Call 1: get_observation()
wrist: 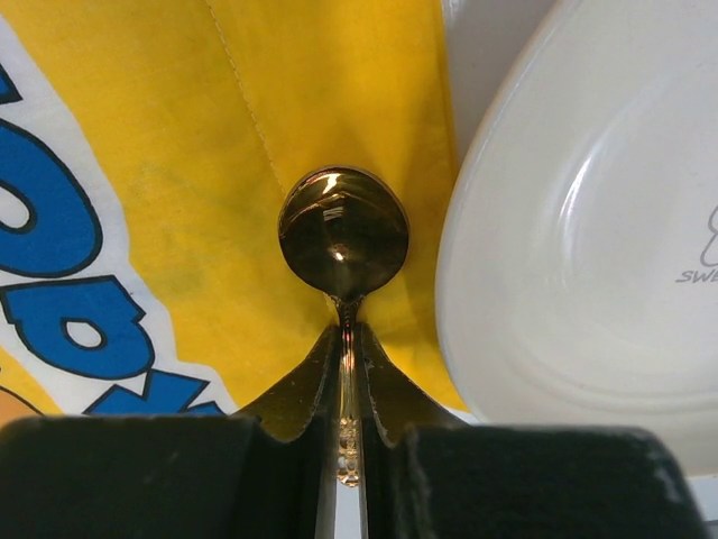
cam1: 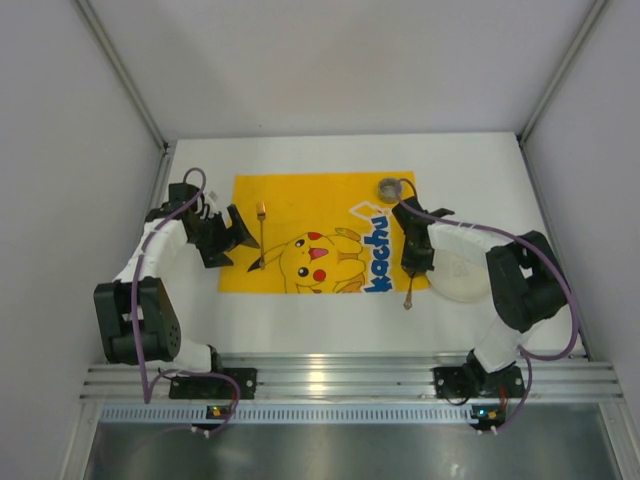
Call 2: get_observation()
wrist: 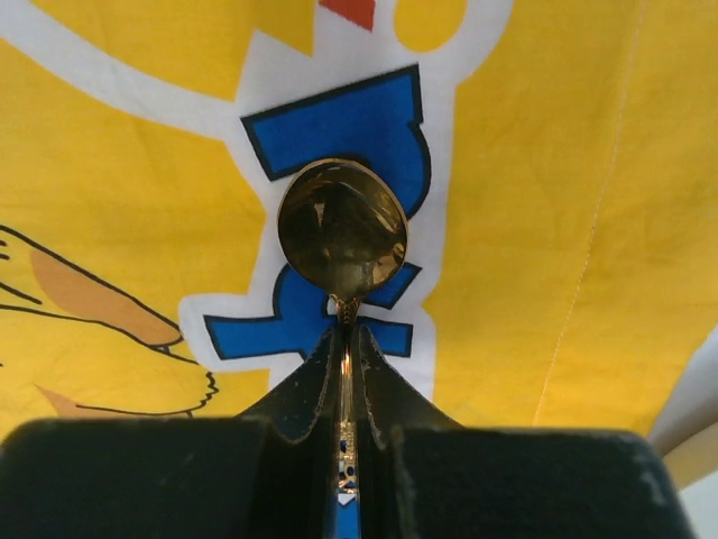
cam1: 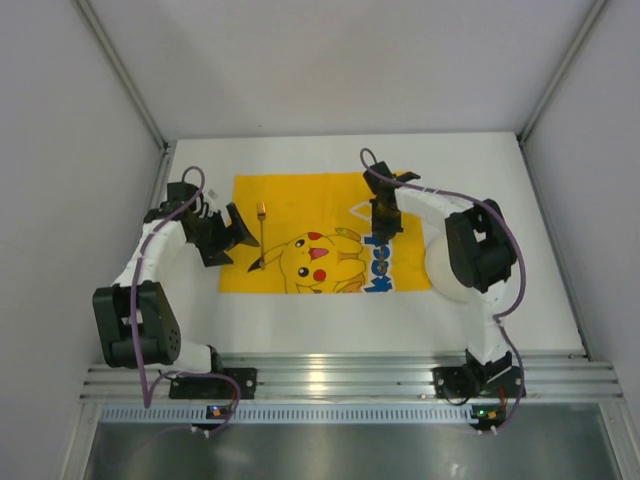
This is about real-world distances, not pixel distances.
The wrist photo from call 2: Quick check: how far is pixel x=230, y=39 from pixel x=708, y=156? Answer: Around 11.7cm.
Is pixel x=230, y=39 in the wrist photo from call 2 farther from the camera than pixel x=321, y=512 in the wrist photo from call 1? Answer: Yes.
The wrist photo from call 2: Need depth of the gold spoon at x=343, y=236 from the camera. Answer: Around 11.4cm.
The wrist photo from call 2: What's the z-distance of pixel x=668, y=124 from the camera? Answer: Around 10.3cm.
